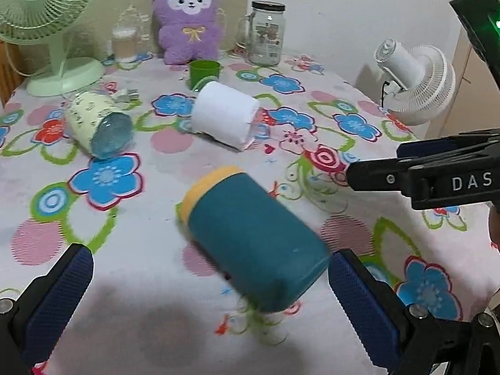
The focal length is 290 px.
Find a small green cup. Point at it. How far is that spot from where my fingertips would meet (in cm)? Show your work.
Where the fingertips would meet: pixel (208, 239), depth ≈ 13.1 cm
Small green cup: pixel (205, 74), depth ≈ 44.1 cm
Forward = object depth - fingertip depth = 44.1 - 13.1 = 31.0 cm
Right of the fingertips ≈ -0.5 cm
Down from the fingertips ≈ -18.1 cm
Total distance = √(forward² + right² + down²) = √(31.0² + (-0.5)² + (-18.1)²) = 35.9 cm
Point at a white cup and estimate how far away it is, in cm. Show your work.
Position in the image: (227, 115)
Edge pixels: (194, 102), (254, 126)
Span in pixels = √((254 - 194)² + (126 - 102)²) = 65 px
Real span ≈ 7.4 cm
Depth = focal length · real span / span in pixels = 290 · 7.4 / 65 = 33.0 cm
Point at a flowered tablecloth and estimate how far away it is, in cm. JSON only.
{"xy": [137, 258], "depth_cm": 22.0}
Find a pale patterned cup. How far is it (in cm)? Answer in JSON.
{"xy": [98, 127], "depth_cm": 27.9}
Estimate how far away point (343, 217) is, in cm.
26.0
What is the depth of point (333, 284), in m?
0.102
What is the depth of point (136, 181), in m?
0.292
